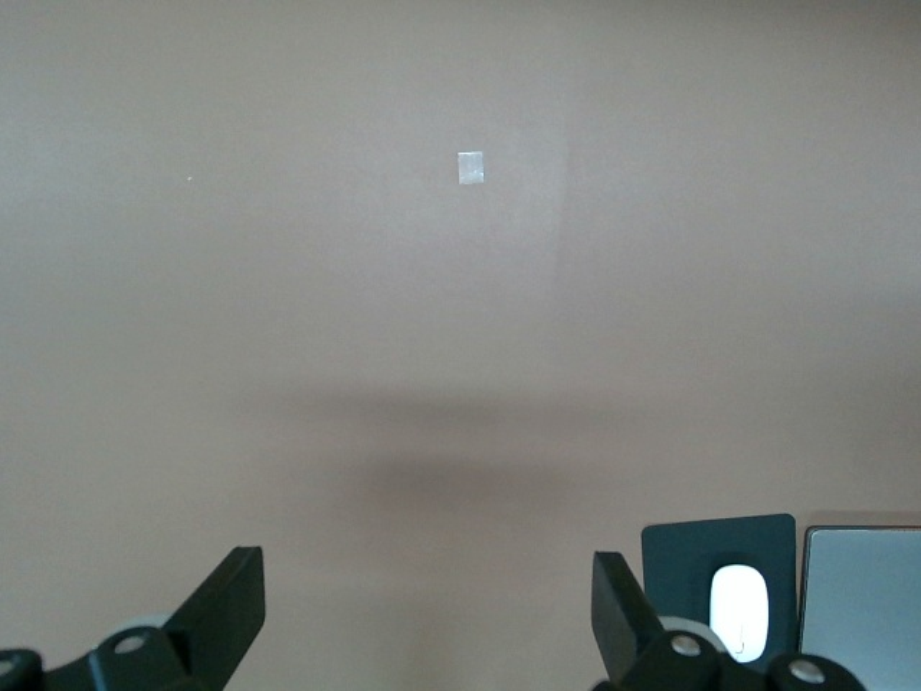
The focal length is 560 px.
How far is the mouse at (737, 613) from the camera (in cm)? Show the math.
Actual size: about 6.0 cm
Edges: (710, 613), (767, 613)
Apparent size = 767 - 710 = 57 px
Distance = focal length * actual size / apparent size = 560 * 6.0 / 57 = 58.9 cm
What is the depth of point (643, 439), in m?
0.58
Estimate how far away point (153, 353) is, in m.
0.58
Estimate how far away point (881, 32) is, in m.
0.51
